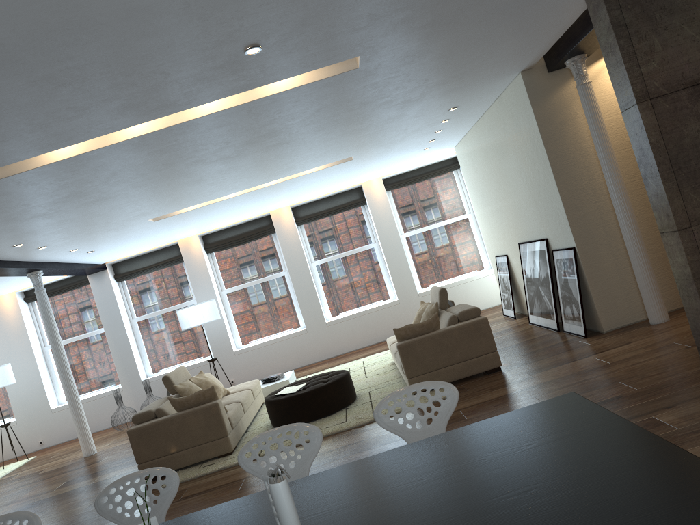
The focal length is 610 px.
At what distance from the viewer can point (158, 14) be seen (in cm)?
305

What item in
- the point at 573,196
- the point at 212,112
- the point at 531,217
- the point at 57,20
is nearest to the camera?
the point at 57,20

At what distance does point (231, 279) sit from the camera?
11.9 m

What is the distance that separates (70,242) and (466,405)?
5834mm

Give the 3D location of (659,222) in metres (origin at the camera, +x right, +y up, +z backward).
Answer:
(2.44, 0.32, -4.78)

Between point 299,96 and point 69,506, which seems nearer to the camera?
point 299,96

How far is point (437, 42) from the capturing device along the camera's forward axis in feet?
15.8

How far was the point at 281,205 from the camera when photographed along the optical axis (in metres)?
11.1

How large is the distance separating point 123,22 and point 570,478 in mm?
2841

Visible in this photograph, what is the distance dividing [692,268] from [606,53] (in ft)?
5.90

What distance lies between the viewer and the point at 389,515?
184cm

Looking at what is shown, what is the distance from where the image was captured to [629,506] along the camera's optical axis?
1.46 metres

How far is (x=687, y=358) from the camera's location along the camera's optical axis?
4849 mm

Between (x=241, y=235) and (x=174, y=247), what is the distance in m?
1.34

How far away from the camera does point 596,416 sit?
2117mm

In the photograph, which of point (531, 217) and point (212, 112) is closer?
point (212, 112)

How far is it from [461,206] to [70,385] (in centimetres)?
762

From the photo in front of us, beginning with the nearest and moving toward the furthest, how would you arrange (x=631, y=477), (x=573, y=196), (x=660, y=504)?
1. (x=660, y=504)
2. (x=631, y=477)
3. (x=573, y=196)

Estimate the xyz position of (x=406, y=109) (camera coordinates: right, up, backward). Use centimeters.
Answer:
(63, 170, -673)

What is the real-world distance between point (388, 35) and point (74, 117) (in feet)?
7.30

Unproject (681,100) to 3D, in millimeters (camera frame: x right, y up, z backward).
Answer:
(2499, 1225, -4575)

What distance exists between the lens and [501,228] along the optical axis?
930 cm
